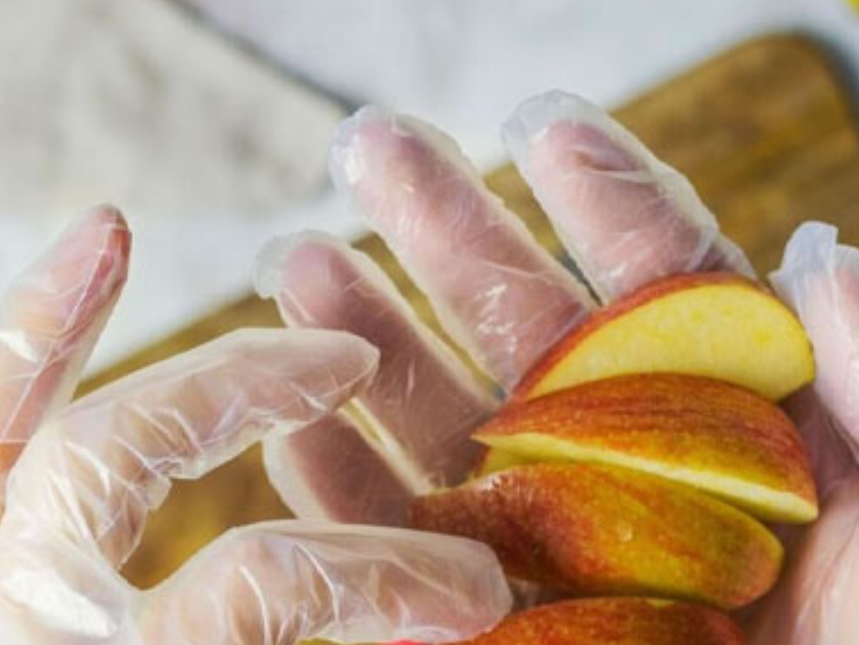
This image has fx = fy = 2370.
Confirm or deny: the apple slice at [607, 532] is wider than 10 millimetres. Yep
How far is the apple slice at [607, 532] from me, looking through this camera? 447 millimetres
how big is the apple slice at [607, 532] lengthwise 70 millimetres
